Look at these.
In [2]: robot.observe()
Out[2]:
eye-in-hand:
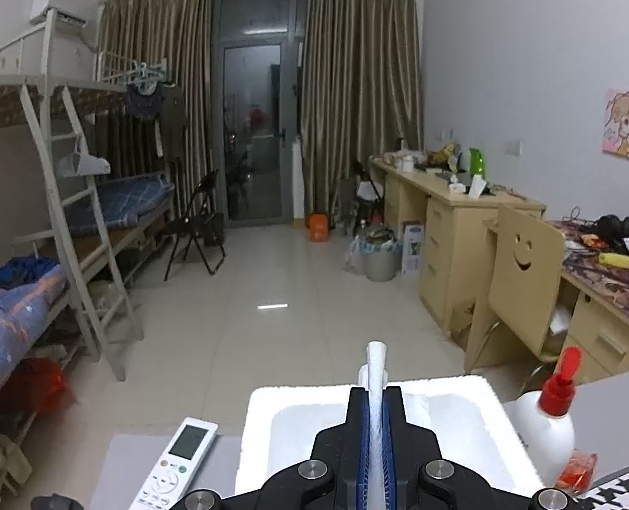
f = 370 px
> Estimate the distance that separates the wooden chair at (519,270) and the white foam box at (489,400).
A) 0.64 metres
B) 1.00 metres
B
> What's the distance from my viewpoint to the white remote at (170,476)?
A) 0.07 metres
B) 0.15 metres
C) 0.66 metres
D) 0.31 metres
D
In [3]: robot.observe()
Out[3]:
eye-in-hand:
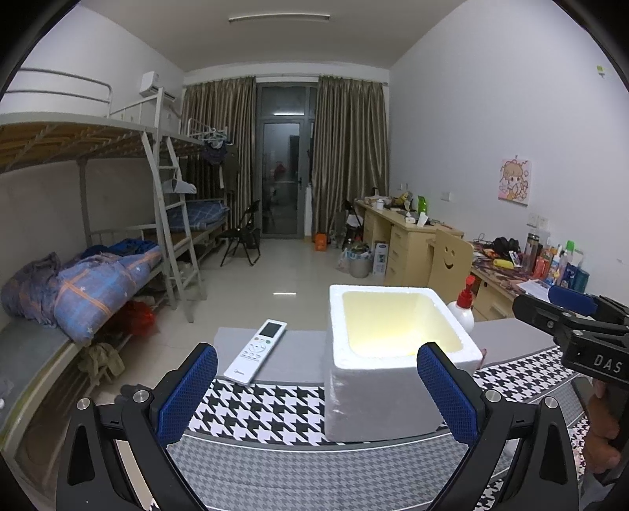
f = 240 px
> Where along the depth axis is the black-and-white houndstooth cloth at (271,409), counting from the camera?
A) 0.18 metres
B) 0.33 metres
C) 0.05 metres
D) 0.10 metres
B
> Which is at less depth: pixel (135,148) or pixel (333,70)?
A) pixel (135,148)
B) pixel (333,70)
A
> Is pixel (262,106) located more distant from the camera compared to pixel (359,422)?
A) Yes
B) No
A
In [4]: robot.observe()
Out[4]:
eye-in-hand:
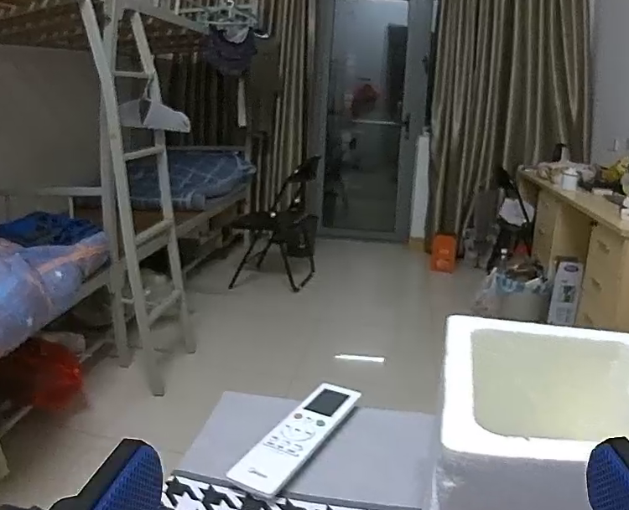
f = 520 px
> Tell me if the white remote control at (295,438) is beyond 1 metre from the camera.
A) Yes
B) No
B
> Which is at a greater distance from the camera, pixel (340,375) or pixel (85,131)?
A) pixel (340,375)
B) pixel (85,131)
B
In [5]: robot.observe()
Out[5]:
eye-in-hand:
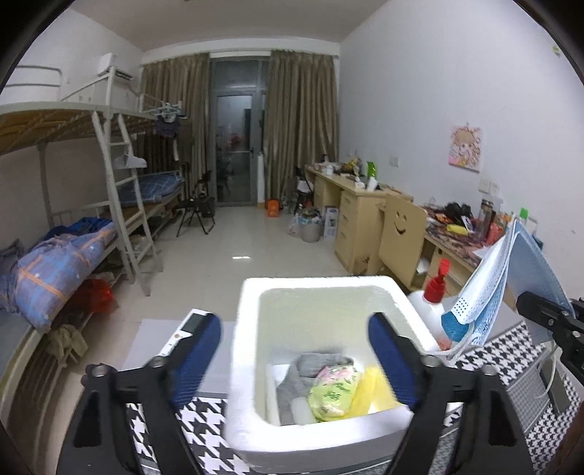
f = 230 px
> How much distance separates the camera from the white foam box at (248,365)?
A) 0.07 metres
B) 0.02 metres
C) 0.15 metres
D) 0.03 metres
C
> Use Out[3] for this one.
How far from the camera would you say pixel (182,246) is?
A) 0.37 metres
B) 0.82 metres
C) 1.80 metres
C
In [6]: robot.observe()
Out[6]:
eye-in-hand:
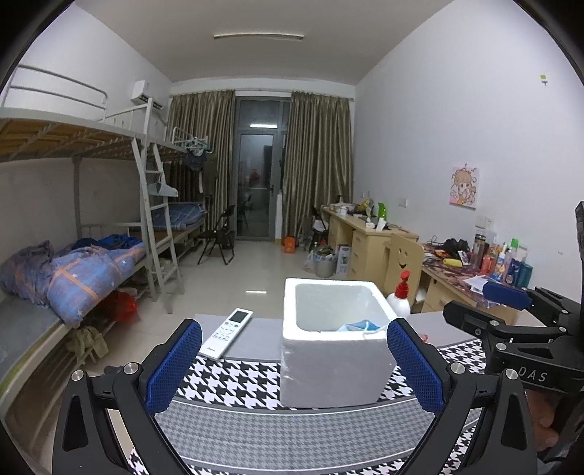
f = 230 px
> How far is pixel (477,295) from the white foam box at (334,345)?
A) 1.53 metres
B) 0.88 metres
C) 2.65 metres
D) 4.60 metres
B
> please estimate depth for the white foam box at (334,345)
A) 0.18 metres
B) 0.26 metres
B
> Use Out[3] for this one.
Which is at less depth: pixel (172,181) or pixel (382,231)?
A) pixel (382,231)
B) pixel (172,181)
B
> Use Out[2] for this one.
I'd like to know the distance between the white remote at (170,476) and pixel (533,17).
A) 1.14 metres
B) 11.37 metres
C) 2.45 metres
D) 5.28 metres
C
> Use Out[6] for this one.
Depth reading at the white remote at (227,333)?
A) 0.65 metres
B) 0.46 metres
B
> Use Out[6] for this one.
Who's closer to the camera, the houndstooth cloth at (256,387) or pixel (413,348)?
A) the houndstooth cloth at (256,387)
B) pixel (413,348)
B
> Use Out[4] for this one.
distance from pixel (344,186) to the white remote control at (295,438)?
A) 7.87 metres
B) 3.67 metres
B
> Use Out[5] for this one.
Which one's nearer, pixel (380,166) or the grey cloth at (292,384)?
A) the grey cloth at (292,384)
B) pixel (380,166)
A
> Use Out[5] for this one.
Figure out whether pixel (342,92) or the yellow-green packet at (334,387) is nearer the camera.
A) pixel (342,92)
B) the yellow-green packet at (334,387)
B
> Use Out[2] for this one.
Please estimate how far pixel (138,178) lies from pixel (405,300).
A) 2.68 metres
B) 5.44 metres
A
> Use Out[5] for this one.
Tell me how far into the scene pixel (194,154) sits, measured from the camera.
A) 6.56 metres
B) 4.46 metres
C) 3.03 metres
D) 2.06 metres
C
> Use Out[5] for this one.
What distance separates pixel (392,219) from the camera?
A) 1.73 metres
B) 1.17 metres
B
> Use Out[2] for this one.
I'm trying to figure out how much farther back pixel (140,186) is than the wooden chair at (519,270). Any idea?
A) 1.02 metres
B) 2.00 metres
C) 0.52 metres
B
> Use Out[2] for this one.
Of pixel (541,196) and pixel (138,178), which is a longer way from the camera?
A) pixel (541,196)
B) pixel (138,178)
B
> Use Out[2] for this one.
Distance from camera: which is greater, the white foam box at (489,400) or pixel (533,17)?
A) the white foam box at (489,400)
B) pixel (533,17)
B
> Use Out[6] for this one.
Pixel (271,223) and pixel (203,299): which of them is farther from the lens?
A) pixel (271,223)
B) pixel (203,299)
A
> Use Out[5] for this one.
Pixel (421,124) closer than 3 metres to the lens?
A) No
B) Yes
B
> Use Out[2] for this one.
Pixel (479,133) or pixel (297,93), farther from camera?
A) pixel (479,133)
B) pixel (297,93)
B
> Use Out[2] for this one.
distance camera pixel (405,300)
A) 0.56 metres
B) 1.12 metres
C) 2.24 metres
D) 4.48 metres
C
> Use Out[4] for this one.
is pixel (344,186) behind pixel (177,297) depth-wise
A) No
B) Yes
B
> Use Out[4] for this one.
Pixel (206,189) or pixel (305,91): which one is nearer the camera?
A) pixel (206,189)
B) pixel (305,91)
A
